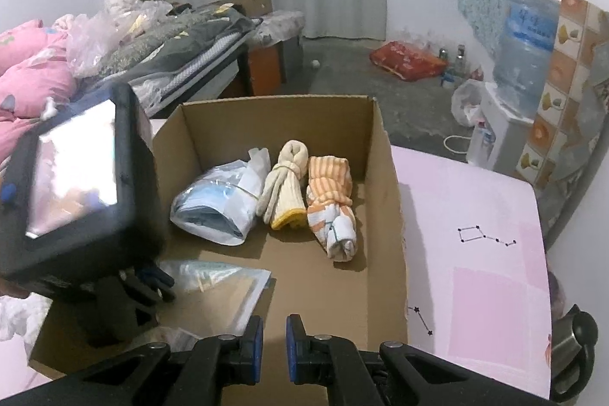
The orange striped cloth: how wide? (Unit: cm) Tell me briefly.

The breadth of the orange striped cloth is about 4.5 cm.

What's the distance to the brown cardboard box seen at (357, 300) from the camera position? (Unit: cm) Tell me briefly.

The brown cardboard box seen at (357, 300) lies at roughly 27.8 cm from the camera.

